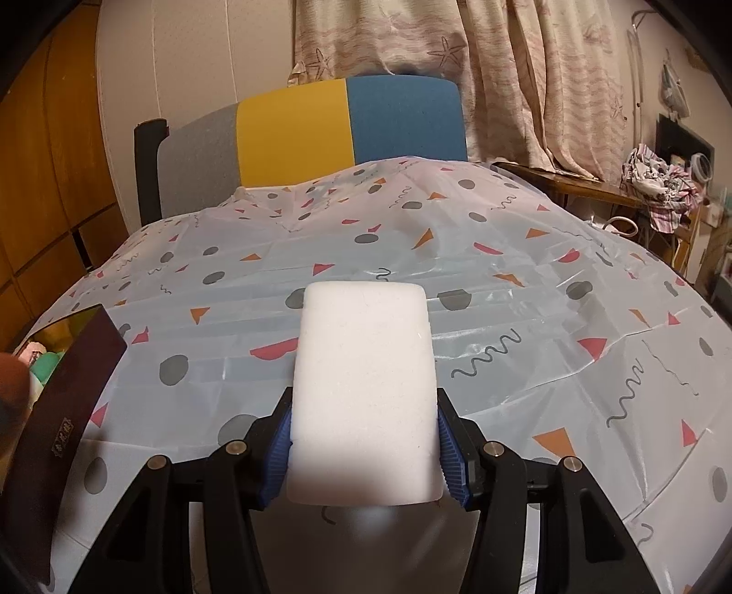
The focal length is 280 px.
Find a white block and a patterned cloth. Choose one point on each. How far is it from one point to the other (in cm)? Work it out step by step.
White block: at (364, 388), depth: about 10.2 cm
Patterned cloth: at (570, 341), depth: about 17.9 cm
Offset across the image: about 16.4 cm
Depth offset = 17.9 - 10.2 = 7.7 cm
Distance = sqrt(offset across the image^2 + depth offset^2) = sqrt(16.4^2 + 7.7^2) = 18.1 cm
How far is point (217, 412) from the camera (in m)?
0.158
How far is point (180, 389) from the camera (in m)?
0.173
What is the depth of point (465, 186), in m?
0.431
